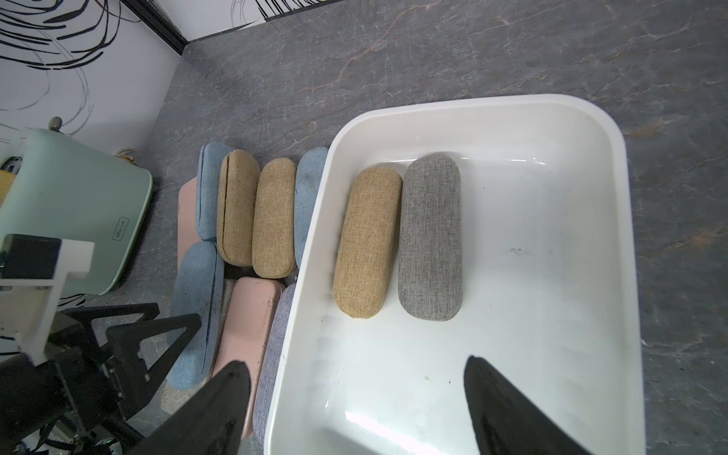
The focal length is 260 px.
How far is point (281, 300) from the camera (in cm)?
29.9
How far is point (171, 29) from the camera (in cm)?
63.5
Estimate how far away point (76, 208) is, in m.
0.394
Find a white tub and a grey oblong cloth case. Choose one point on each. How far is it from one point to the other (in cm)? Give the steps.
White tub: at (370, 394), depth ≈ 26.4 cm
Grey oblong cloth case: at (430, 231), depth ≈ 24.8 cm
Difference across the image ≈ 16.8 cm
Depth difference = 26.4 − 24.8 = 1.6 cm
Straight-line distance = √(difference across the image² + depth difference²) = √(16.8² + 1.6²) = 16.9 cm
